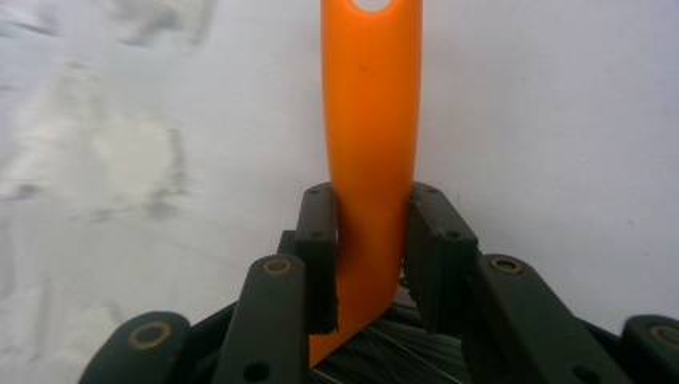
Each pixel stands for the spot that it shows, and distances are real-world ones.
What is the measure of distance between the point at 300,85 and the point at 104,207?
12.2 cm

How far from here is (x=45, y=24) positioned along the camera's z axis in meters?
0.197

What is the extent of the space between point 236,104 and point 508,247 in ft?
0.430

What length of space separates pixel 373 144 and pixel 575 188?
0.281 ft

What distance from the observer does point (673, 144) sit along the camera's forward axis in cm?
11.6

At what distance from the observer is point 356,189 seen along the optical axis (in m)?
0.091

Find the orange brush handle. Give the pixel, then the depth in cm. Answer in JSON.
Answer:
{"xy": [369, 120], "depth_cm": 8.5}

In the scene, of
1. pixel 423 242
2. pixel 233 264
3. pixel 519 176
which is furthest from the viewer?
pixel 233 264

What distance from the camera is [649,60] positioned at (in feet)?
0.389

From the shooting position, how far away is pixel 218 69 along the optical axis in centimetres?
16.5

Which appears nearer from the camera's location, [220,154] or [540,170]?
[540,170]

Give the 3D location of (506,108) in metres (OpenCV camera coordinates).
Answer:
(0.063, -0.031, 0.131)

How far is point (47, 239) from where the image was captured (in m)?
0.194

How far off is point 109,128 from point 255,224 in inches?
3.79

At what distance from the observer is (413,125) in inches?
3.50

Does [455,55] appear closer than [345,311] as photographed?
No

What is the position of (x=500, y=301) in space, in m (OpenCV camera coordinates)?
(0.028, 0.019, 0.061)

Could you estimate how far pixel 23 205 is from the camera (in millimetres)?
200
